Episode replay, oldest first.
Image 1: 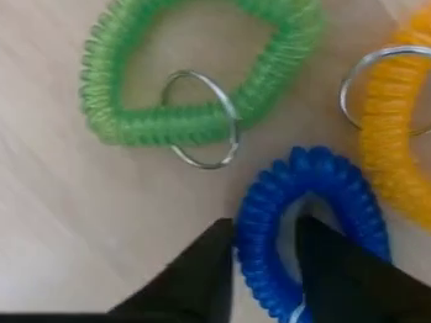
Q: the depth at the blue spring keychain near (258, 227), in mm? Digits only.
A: 88
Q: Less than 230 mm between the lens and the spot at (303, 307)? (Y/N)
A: Y.
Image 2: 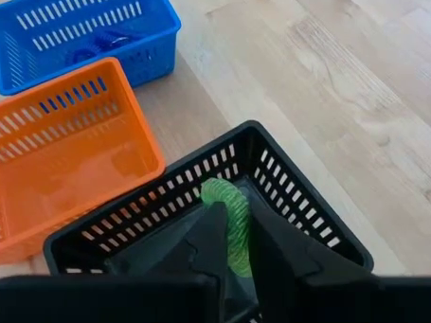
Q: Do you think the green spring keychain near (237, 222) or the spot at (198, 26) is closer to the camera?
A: green spring keychain near (237, 222)
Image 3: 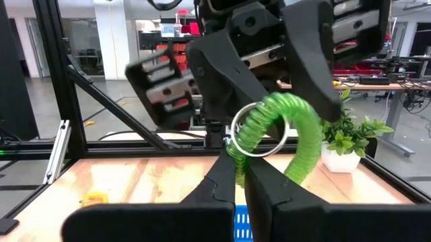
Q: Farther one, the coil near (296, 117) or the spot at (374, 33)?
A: spot at (374, 33)
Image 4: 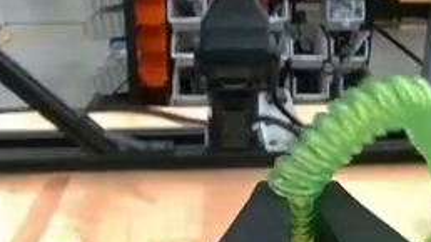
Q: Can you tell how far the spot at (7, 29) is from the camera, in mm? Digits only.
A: 3920
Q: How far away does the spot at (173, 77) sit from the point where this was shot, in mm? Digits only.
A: 2626
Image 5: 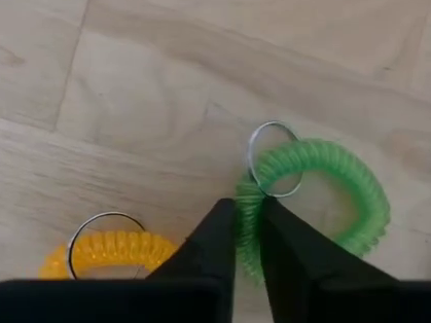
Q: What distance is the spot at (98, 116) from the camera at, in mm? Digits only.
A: 92
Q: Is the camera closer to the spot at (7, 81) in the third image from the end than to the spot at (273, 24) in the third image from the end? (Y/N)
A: N.
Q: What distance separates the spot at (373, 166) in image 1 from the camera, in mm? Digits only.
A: 79
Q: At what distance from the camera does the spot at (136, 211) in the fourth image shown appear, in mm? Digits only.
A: 510
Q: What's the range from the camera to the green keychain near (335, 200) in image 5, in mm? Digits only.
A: 104
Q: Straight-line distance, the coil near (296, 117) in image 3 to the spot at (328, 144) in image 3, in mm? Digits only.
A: 443
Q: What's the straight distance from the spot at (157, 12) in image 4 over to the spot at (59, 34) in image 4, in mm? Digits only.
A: 1551
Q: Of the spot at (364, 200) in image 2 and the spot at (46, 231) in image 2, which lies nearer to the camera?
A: spot at (46, 231) in image 2
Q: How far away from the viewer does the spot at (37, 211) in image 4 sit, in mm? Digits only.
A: 510
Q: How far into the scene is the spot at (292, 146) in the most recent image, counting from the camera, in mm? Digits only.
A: 100
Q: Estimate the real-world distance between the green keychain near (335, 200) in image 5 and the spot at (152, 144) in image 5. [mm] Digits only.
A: 59
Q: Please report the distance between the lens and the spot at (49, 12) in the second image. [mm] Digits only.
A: 287
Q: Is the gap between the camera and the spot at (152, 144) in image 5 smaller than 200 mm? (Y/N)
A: Y.
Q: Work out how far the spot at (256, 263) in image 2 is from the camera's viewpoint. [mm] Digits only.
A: 89
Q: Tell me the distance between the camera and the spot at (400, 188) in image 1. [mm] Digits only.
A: 78
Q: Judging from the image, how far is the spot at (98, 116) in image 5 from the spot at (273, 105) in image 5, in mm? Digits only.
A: 51
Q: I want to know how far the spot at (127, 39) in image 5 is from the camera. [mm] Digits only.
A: 90
